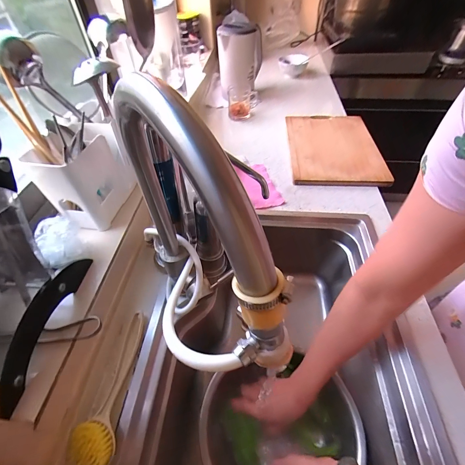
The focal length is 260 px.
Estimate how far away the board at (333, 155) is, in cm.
77.0
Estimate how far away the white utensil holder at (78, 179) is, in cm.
44.5
